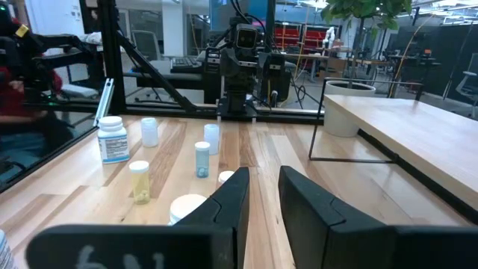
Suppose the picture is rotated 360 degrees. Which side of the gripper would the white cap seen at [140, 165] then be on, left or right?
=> Left.
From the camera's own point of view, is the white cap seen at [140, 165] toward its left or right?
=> Left.
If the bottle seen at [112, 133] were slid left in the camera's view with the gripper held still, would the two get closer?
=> No.
